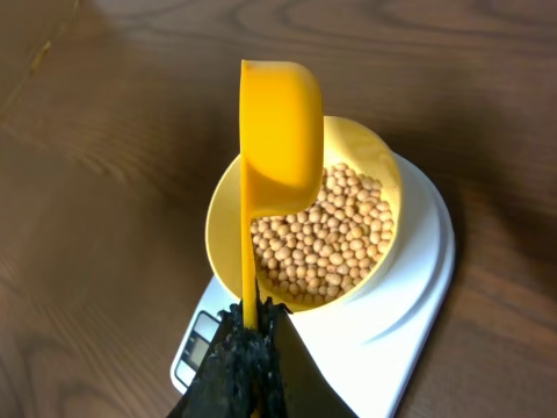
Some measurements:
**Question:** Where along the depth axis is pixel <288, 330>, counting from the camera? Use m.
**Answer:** ~0.080 meters

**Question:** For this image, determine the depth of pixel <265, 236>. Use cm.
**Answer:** ~24.9 centimeters

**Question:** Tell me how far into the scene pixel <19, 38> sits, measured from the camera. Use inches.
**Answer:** ~28.1 inches

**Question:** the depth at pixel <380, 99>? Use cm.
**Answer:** ~31.7 centimeters

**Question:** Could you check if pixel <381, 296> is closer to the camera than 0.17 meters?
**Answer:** no

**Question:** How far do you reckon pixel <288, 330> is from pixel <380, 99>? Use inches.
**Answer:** ~10.9 inches

